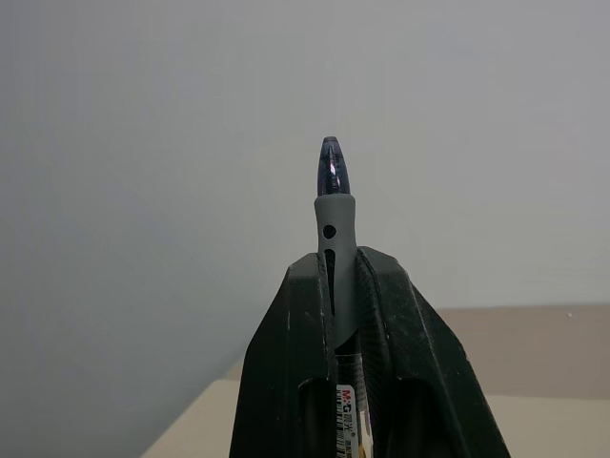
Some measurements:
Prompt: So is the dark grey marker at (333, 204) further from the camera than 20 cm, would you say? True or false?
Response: False.

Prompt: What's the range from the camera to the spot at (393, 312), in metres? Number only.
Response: 0.07

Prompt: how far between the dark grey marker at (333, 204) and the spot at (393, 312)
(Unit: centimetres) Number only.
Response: 4

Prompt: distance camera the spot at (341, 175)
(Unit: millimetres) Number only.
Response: 100

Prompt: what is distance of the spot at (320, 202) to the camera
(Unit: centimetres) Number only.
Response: 10

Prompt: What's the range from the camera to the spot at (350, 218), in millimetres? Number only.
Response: 96

